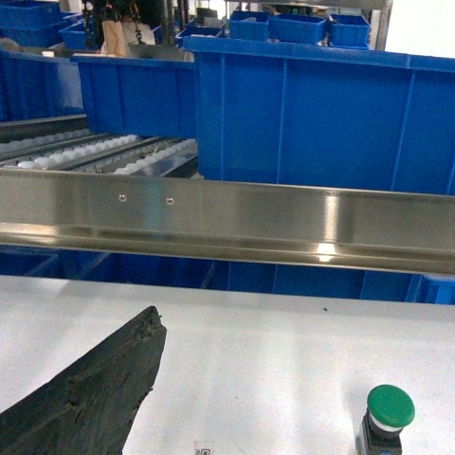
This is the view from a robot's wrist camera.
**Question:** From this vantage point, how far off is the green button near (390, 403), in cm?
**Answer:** 30.9

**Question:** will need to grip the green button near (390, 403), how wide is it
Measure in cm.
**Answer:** 3.7

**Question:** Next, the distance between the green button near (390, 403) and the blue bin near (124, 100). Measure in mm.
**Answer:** 847

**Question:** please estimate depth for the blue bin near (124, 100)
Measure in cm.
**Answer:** 86.7

